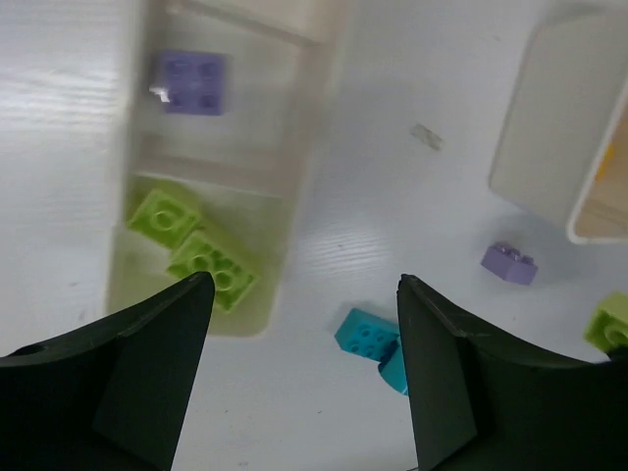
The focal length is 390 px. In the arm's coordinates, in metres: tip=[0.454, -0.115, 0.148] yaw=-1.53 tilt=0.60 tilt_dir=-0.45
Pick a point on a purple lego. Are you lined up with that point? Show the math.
Purple lego: pixel (504, 260)
Going straight down, the gripper lands at: (248, 200)
Gap right in the image ≈ 0.217 m
Gap up in the image ≈ -0.066 m
Image right, in the arm's axes = (cos(yaw), sin(yaw)) = (cos(-1.53), sin(-1.53)) = (0.041, -0.999)
Image up, in the arm's axes = (-sin(yaw), cos(yaw)) = (0.999, 0.041)
Move = gap right × image right + gap up × image up = 0.217 × (0.041, -0.999) + (-0.066) × (0.999, 0.041) = (-0.057, -0.219) m
Target = tip + move = (0.454, -0.115) + (-0.057, -0.219) = (0.397, -0.334) m
Distance to move = √((-0.057)² + (-0.219)²) = 0.226 m
Lined up (within 0.02 m)? 0.226 ≥ 0.02, so no
